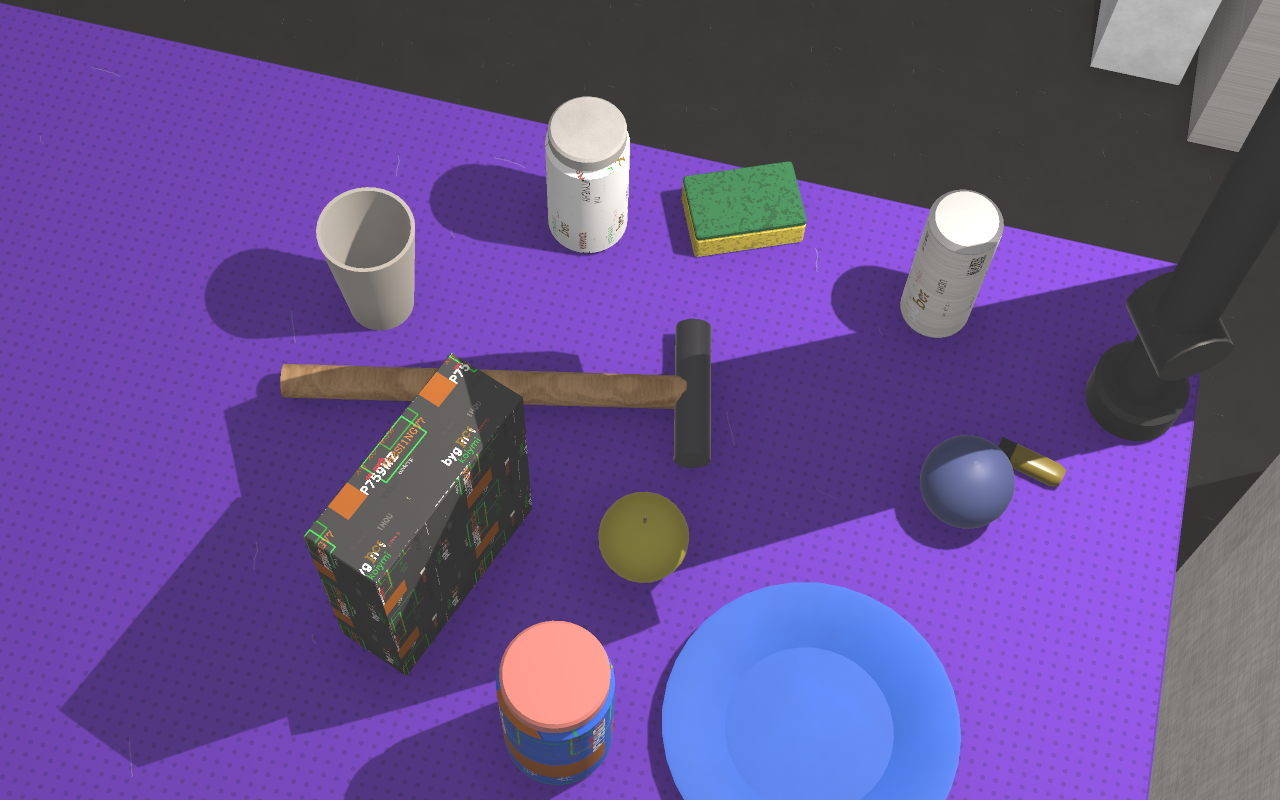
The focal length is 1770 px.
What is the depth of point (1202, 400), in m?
2.34
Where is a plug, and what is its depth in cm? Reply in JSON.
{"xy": [1033, 463], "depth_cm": 129.0}
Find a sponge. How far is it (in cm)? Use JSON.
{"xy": [743, 208], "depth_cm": 135.8}
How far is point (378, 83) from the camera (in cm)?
252.8
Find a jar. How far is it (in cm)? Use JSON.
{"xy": [587, 174], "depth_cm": 127.2}
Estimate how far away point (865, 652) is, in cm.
123.3
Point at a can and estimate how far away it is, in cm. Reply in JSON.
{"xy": [951, 262], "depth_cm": 124.5}
